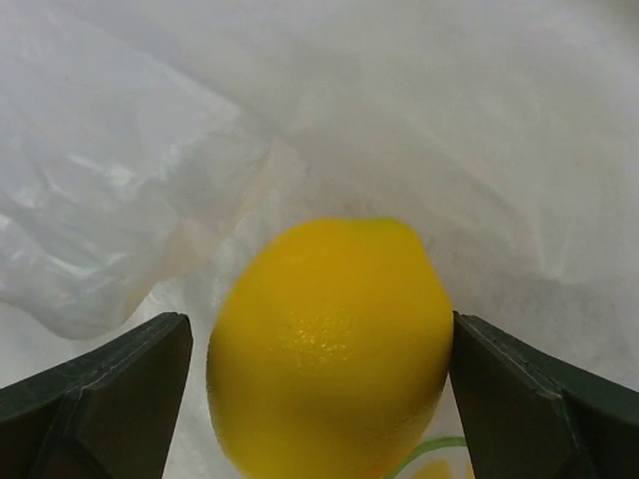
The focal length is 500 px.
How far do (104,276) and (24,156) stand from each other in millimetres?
55

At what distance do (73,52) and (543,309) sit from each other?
0.186m

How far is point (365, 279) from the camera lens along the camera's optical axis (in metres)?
0.128

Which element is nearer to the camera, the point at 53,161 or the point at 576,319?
the point at 576,319

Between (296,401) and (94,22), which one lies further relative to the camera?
(94,22)

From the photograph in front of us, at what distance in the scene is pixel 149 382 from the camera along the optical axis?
11.4 centimetres

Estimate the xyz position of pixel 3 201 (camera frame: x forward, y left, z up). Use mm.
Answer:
(197, 126, 15)

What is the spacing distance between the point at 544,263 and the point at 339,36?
0.323 ft

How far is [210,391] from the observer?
0.450 ft

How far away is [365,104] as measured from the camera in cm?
16.2

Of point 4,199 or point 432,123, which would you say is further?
point 4,199

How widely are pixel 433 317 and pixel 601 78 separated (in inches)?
3.47

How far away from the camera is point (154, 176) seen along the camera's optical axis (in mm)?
181

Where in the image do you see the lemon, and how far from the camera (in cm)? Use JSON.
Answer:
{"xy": [334, 389], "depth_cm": 11.9}

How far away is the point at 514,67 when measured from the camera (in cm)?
15.2

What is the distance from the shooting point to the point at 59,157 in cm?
18.7

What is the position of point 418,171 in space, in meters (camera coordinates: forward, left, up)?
(0.163, -0.032, 0.022)

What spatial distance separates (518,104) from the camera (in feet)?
0.503
